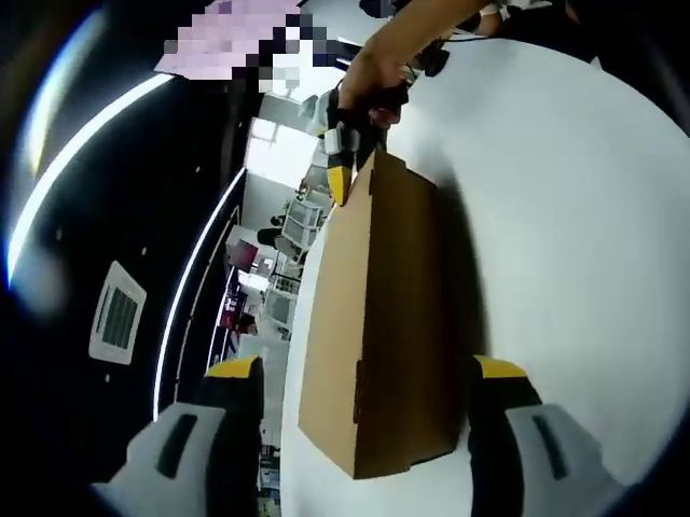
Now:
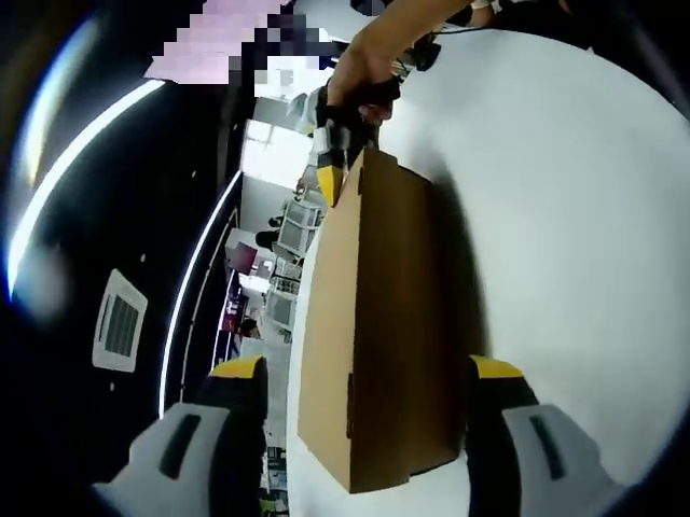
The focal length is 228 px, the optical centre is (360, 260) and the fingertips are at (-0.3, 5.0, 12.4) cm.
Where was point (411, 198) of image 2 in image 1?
[417, 201]
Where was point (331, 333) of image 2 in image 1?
[338, 323]
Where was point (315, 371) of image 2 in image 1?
[319, 361]
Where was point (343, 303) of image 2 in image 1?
[352, 298]
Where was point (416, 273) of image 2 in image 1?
[422, 269]
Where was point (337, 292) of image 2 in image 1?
[346, 283]
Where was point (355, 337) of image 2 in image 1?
[364, 329]
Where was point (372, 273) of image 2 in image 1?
[381, 270]
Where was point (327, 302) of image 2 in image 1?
[334, 297]
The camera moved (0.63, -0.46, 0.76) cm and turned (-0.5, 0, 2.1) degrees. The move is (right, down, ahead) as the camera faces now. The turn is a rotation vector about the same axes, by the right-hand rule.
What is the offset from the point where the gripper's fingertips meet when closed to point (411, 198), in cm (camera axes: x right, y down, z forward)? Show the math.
Match in image 1: (417, 201)
Lens distortion: small
Corrected for the turn = (417, 201) rotated by (0.5, 0, -2.1) degrees = (415, 197)
Parallax in x = 415 - 411 = 4 px, too small to triangulate
Depth by eye ≈ 22.2 cm
Right of the camera ≈ 5.1 cm
Down from the camera ≈ -6.3 cm
From the fingertips = (right, down, depth) - fingertips = (5.1, -6.3, 22.2) - (-0.3, 5.0, 12.4) = (5.4, -11.3, 9.8) cm
Between the fingers? no
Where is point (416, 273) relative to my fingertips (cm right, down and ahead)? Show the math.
Match in image 1: (422, 269)
Lens distortion: small
Corrected for the turn = (422, 269) rotated by (0.5, 0, -2.1) degrees = (422, 265)
Parallax in y = 265 - 273 = -8 px, too small to triangulate
Depth by eye ≈ 18.0 cm
Right of the camera = (x - centre x) · depth / focal length = (416 - 360) · 18.0 / 228 = 4.4 cm
Down from the camera = (y - centre y) · depth / focal length = (273 - 260) · 18.0 / 228 = 1.0 cm
From the fingertips = (right, down, depth) - fingertips = (4.4, 1.0, 18.0) - (-0.3, 5.0, 12.4) = (4.7, -4.0, 5.6) cm
Between the fingers? no
